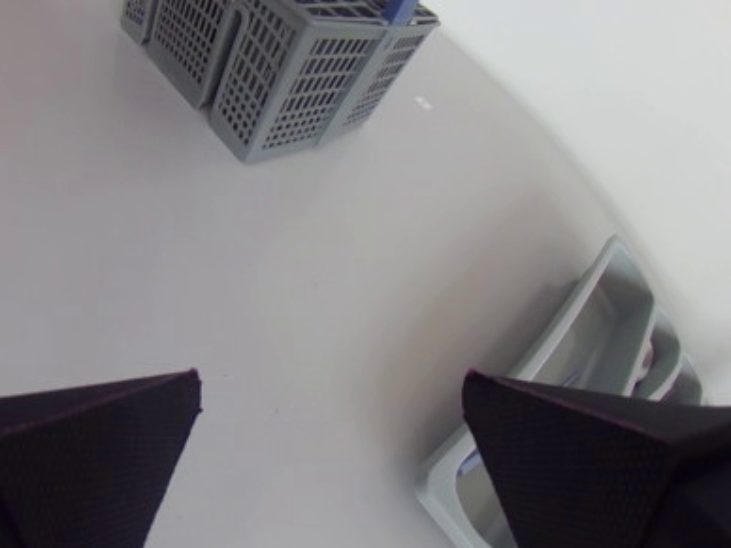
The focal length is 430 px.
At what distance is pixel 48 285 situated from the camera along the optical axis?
0.575 ft

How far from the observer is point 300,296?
0.25 meters

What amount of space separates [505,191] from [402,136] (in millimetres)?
131

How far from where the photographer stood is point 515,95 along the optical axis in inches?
25.21

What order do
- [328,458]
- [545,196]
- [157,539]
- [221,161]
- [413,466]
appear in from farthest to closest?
[545,196], [221,161], [413,466], [328,458], [157,539]

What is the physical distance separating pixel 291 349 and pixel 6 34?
0.36 metres

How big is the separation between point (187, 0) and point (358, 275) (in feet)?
0.74

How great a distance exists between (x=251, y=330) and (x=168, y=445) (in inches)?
5.76

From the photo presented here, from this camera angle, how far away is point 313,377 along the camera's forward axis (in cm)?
22.6

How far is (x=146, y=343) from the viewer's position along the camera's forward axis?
19.0 cm

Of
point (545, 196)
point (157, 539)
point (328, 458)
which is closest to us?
point (157, 539)

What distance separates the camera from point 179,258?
8.73 inches

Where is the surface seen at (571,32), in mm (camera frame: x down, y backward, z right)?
(-370, -532, 326)

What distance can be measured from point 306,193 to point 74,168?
0.518 feet

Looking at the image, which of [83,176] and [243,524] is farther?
[83,176]

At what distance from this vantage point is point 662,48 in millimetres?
454

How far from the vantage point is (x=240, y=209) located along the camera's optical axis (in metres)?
0.26

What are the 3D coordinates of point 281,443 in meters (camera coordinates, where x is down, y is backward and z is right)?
(0.085, -0.200, -0.041)

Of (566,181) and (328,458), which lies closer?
(328,458)

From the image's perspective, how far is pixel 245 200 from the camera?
26.4 centimetres

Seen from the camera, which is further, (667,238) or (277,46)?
(667,238)

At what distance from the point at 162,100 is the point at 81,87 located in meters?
0.07

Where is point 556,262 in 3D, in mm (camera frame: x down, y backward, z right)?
(-12, -420, 201)
